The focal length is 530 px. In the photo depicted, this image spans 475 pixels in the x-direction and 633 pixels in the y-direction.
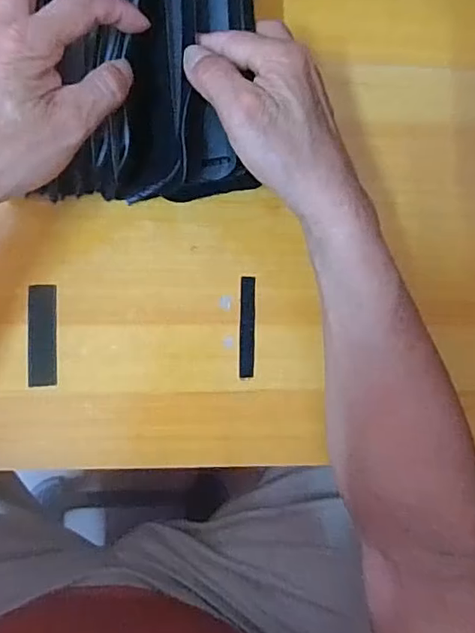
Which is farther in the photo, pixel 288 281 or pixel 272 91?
pixel 288 281

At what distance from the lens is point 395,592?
13.34 inches

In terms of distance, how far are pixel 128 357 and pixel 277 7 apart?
0.291 metres

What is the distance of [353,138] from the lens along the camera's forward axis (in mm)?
407

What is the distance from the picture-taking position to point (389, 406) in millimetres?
319

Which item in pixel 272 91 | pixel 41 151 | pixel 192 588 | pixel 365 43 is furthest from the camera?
pixel 192 588

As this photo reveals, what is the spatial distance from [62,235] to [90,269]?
0.031m

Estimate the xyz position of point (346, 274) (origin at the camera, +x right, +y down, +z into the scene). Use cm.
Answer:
(6.1, -2.6, 30.9)

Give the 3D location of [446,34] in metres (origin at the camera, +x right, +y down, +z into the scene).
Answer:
(0.162, -0.224, 0.413)

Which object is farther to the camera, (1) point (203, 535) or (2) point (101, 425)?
(1) point (203, 535)

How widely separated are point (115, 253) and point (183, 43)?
14.7 centimetres

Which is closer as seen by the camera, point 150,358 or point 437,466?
point 437,466

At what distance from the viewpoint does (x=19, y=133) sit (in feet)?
0.802

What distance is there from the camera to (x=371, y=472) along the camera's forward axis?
338 millimetres

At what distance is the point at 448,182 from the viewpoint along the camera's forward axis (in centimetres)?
40.9

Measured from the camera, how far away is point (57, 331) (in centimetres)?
36.2

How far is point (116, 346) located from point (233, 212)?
0.128m

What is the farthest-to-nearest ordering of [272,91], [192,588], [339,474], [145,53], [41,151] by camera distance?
[192,588], [339,474], [145,53], [272,91], [41,151]

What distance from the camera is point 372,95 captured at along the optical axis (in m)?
0.405

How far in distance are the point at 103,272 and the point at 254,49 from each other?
177 mm

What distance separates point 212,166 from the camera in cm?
33.4

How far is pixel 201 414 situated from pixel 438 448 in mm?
151

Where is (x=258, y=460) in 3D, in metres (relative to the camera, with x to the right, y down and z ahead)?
(0.012, 0.097, 0.375)
